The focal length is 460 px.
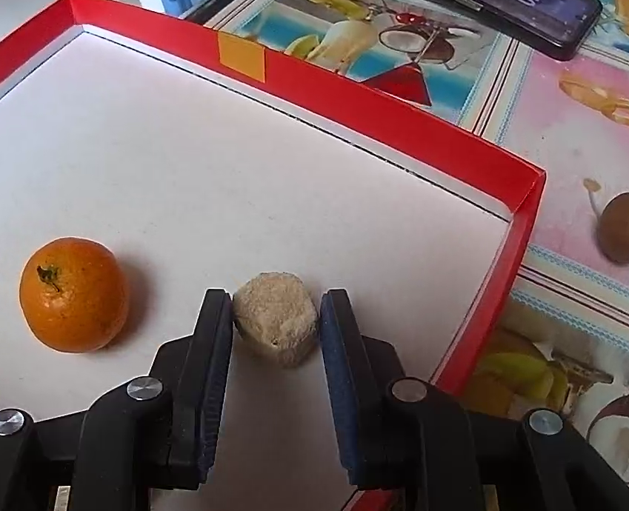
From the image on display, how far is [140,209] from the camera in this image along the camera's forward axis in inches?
6.14

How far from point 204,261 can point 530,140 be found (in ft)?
0.459

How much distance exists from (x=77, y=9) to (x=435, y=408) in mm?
264

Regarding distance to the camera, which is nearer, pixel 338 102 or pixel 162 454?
pixel 162 454

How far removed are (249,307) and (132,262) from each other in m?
0.051

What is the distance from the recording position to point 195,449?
0.230 ft

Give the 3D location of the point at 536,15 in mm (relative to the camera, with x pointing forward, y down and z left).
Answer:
(199, -123, -123)

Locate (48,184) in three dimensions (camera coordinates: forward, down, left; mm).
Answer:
(167, -27, 111)

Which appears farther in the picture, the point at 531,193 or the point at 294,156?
the point at 294,156

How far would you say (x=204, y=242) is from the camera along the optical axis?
0.147 m

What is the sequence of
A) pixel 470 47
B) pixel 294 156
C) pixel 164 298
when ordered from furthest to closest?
pixel 470 47
pixel 294 156
pixel 164 298

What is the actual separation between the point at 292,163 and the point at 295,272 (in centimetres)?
4.3

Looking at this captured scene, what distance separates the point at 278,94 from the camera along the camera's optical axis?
0.173 metres

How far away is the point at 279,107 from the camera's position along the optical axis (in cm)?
17.2

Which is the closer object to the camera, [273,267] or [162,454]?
[162,454]

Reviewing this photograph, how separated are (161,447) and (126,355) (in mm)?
66

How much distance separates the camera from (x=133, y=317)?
0.444ft

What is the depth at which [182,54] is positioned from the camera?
0.621 ft

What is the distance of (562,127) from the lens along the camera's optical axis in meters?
0.175

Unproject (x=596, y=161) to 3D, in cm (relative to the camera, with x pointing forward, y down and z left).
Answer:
(16.5, -3.5, -12.1)

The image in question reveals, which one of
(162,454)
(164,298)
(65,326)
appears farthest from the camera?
(164,298)

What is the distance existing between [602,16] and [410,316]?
23.6 cm

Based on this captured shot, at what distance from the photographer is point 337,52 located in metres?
0.211
